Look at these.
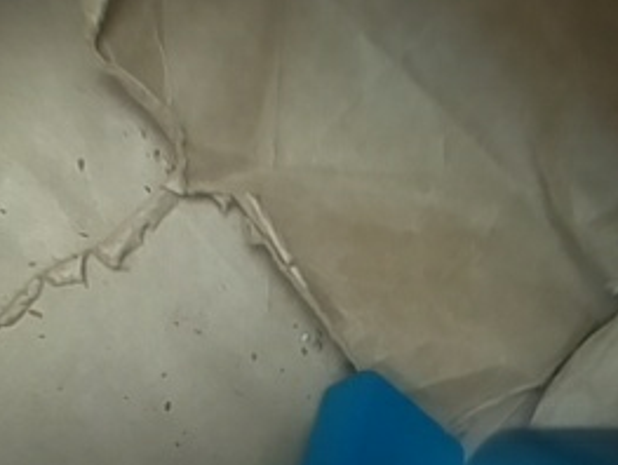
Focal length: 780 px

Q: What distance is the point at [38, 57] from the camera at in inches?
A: 7.0 in
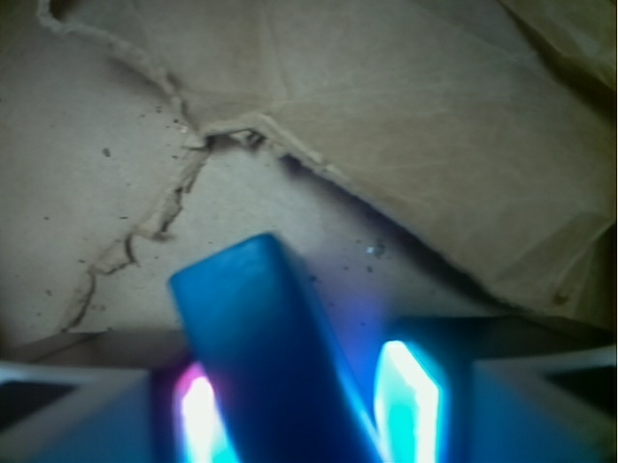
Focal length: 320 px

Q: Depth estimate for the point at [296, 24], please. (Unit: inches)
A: 3.1 in
